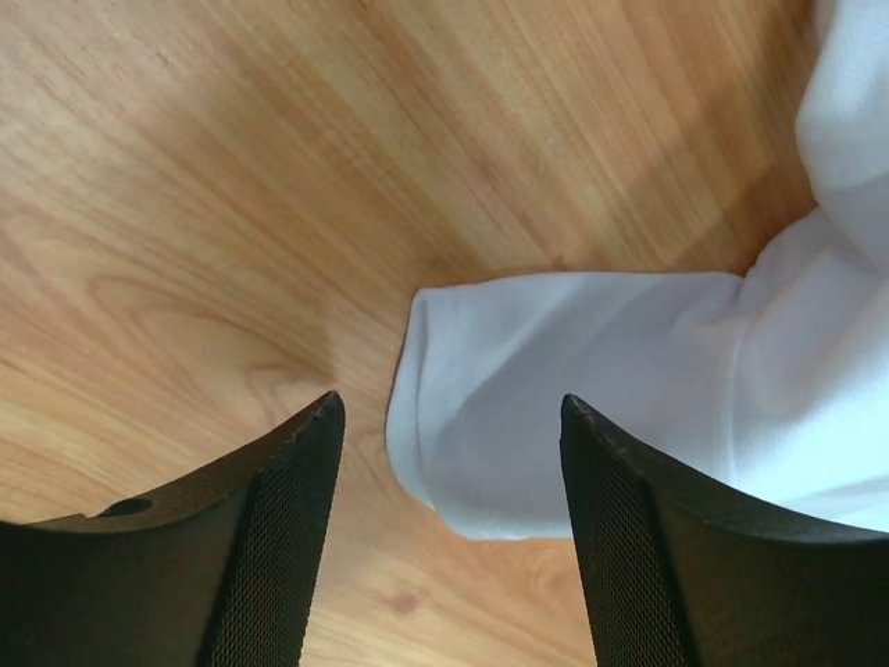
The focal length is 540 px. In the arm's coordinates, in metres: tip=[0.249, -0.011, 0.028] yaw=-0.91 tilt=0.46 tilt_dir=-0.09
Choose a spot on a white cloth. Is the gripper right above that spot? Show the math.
White cloth: pixel (754, 375)
Where the gripper would land: (429, 374)
Gap right in the image ≈ 0.070 m
Gap up in the image ≈ 0.018 m
Image right, in the arm's axes = (cos(yaw), sin(yaw)) = (cos(-0.91), sin(-0.91)) = (0.614, -0.790)
Image up, in the arm's axes = (-sin(yaw), cos(yaw)) = (0.790, 0.614)
Move = gap right × image right + gap up × image up = 0.070 × (0.614, -0.790) + 0.018 × (0.790, 0.614) = (0.057, -0.044) m
New position = tip + move = (0.249, -0.011) + (0.057, -0.044) = (0.306, -0.055) m
Length of the move = √(0.057² + (-0.044)²) = 0.072 m
Lined up (within 0.02 m)? 0.072 ≥ 0.02, so no
